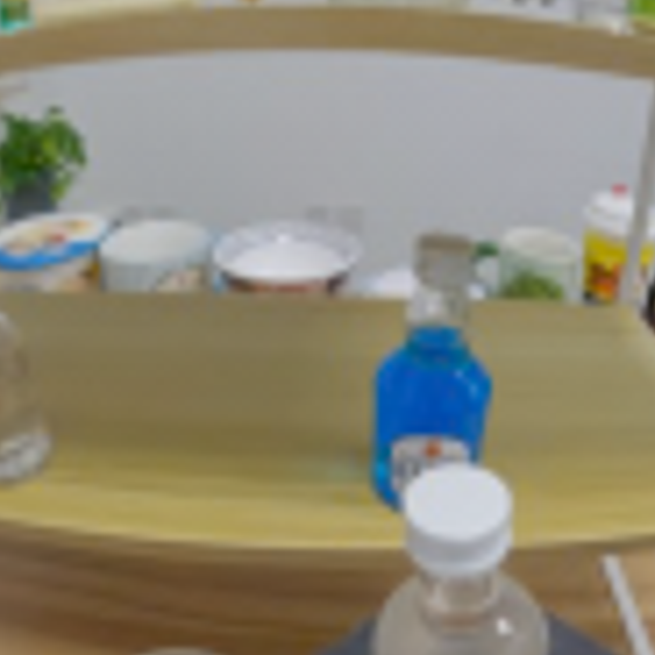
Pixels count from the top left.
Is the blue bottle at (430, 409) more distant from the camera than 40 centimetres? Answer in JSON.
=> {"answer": false}
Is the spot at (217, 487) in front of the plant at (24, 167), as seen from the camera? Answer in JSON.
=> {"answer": true}
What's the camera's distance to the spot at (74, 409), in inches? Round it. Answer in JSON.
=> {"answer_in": 11}
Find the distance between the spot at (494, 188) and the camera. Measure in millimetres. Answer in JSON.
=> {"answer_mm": 1988}
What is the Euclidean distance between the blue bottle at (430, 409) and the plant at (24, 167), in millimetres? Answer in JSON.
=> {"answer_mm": 1380}
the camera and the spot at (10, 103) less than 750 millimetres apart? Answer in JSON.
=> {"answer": false}
